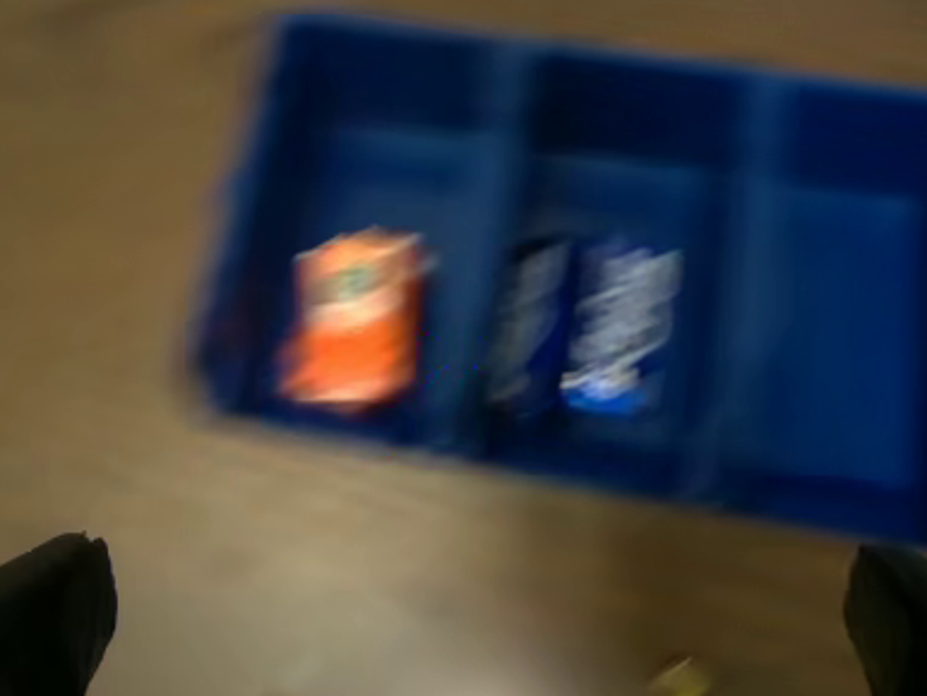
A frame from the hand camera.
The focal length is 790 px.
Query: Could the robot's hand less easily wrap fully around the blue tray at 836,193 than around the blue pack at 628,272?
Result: yes
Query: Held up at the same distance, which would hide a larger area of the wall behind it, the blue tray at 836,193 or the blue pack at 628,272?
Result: the blue tray
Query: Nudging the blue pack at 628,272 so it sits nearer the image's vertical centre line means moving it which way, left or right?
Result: left
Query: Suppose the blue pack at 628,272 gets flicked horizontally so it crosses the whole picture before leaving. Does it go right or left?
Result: left
